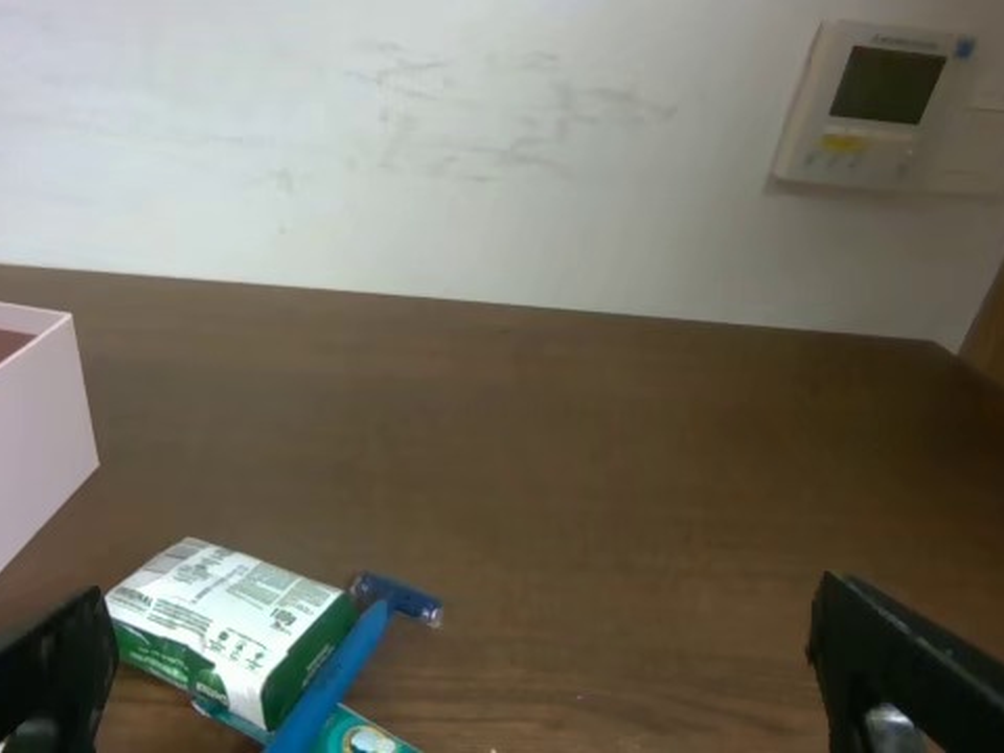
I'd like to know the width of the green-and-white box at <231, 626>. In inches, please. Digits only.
2.1
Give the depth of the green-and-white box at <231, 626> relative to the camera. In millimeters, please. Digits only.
248
